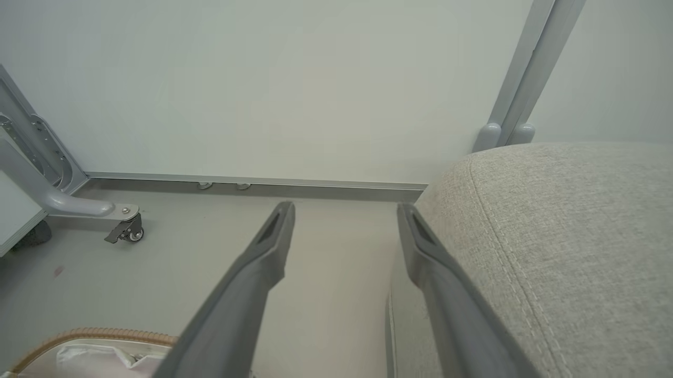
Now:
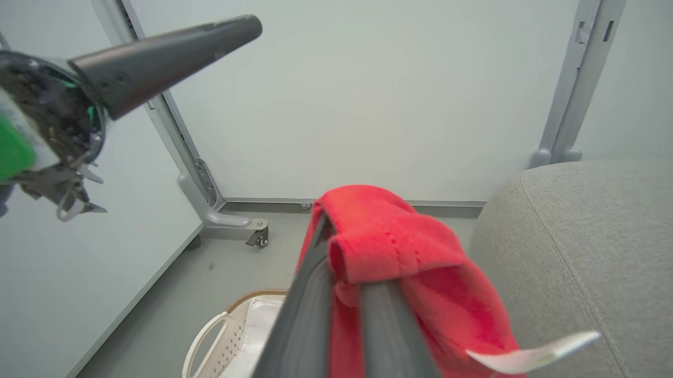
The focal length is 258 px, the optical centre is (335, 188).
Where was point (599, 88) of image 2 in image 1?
[566, 50]
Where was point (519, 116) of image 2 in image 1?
[469, 78]
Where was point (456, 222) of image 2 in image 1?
[383, 208]
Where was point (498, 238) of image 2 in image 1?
hidden
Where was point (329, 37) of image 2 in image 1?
out of view
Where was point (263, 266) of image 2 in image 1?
[130, 270]
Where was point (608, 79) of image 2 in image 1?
[579, 38]
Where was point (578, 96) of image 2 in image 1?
[541, 58]
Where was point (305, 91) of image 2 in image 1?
[174, 14]
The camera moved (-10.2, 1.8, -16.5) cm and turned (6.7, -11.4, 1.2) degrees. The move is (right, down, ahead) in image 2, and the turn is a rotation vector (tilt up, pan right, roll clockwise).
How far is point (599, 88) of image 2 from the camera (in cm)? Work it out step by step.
Same point in image 1: (566, 50)
Lens distortion: too large to triangulate
Estimated depth ≈ 50.2 cm
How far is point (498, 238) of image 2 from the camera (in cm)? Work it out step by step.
Same point in image 1: hidden, so can't triangulate
Estimated depth ≈ 35.1 cm
